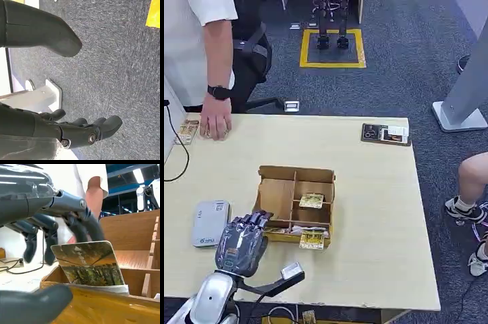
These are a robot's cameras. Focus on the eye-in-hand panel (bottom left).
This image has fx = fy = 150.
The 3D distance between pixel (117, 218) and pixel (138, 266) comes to 3.5 inches.
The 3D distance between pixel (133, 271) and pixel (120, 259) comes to 3.8 inches.
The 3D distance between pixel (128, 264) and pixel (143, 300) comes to 4.5 inches.
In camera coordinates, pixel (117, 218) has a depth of 9.8 inches.
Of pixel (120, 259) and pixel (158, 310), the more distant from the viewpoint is pixel (120, 259).
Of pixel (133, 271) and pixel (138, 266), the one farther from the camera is pixel (138, 266).
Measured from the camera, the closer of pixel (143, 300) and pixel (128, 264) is pixel (143, 300).
